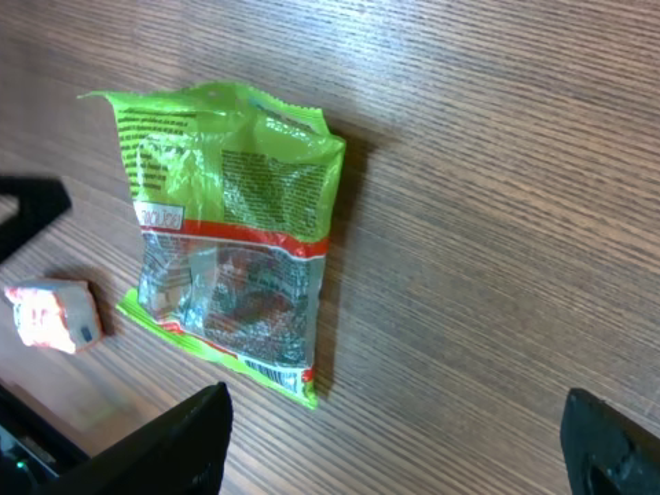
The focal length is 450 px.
lateral/vertical alignment correction for the green printed packet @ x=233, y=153 Answer: 7.9 cm to the left and 2.3 cm up
How far forward along the tool axis does the green printed packet sit relative to the gripper's fingertips? Answer: About 14.1 cm
